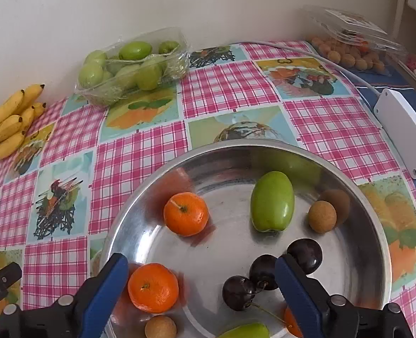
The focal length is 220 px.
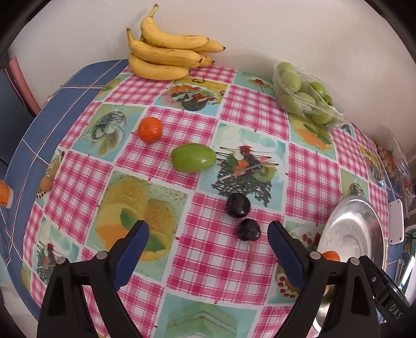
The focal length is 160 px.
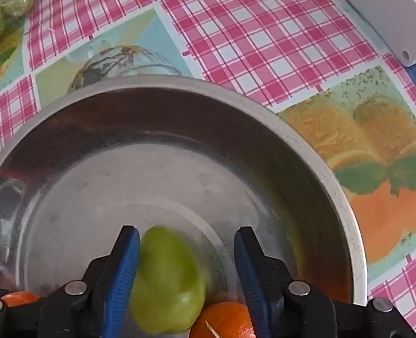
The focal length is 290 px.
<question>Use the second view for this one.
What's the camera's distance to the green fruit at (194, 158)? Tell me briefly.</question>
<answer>Maybe 7.3 in.</answer>
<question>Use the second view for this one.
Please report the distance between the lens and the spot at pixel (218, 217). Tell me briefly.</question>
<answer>Estimated at 7.4 in.</answer>
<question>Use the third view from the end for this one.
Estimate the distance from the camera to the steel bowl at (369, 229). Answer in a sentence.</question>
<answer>The depth is 5.4 in.</answer>
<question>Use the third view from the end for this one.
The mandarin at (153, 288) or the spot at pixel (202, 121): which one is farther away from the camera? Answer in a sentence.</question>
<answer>The spot at pixel (202, 121) is farther.</answer>
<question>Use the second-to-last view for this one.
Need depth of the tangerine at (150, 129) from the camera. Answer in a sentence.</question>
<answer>Its depth is about 7.9 in.</answer>
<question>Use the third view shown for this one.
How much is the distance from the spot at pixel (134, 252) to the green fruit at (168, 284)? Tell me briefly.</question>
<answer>Roughly 1.1 in.</answer>
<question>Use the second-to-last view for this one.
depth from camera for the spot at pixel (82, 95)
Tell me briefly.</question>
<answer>10.9 in from the camera.</answer>
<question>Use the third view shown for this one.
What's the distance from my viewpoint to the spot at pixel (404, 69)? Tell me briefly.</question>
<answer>Maybe 6.5 in.</answer>
